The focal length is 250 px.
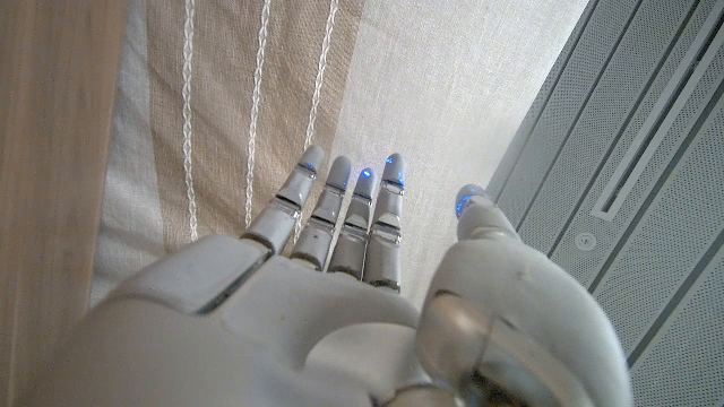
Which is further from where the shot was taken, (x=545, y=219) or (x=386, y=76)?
(x=545, y=219)

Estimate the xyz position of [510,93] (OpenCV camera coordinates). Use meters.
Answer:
(0.351, -0.268, 0.616)

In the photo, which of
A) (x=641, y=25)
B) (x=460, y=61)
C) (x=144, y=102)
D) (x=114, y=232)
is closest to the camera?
(x=144, y=102)

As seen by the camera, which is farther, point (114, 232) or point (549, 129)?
point (549, 129)

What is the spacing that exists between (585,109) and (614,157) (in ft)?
0.796

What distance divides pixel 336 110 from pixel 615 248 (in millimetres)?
1250

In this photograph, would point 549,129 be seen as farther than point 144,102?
Yes

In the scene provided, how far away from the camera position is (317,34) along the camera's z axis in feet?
1.462

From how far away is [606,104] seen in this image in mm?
1120

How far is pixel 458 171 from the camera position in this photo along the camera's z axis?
25.98 inches

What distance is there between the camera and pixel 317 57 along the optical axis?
0.459 metres

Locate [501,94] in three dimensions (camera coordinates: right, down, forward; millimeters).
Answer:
(326, -263, 609)

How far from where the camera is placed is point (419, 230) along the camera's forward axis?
700 mm

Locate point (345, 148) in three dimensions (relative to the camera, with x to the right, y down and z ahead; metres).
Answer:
(-0.044, -0.127, 0.543)

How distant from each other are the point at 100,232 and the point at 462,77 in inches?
29.61

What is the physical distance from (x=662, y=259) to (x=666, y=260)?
0.013m

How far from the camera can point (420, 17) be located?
48.8 cm

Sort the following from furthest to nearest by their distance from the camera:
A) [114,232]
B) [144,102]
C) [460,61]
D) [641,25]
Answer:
1. [641,25]
2. [460,61]
3. [114,232]
4. [144,102]

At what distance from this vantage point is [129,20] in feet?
1.204

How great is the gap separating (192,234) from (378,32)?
0.513 metres

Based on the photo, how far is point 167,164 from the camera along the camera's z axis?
45.0 centimetres

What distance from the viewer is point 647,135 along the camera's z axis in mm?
1039

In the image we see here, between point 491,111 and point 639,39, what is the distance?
1.055 m
